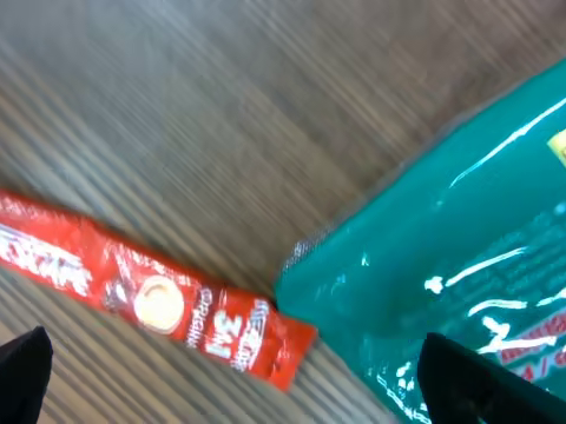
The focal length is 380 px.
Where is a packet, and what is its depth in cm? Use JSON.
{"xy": [40, 239], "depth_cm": 13.7}
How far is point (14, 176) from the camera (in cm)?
14.1
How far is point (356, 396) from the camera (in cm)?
13.6
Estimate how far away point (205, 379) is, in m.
0.148
